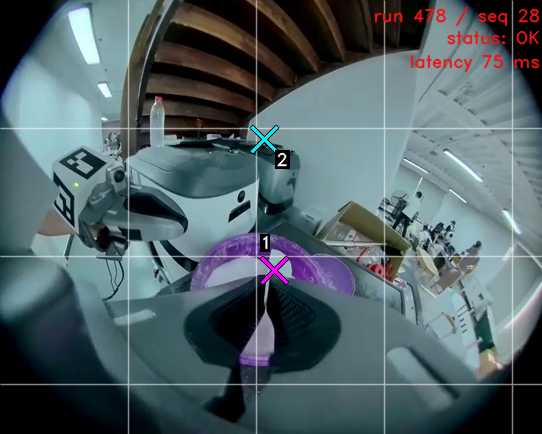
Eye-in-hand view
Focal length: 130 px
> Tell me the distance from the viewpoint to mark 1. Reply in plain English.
Close to 11.9 cm.
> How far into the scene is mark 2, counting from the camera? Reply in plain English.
I'd say 142.1 cm.
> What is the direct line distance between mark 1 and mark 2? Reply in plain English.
161.1 cm or so.
